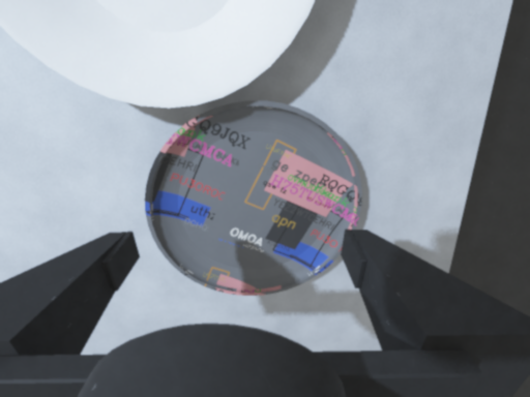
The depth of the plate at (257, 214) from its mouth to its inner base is 9 mm.
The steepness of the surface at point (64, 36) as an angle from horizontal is 32°.
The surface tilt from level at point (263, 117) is 24°.
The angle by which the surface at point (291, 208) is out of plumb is 90°.
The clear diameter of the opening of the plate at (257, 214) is 130 mm.
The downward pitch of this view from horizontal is 65°.
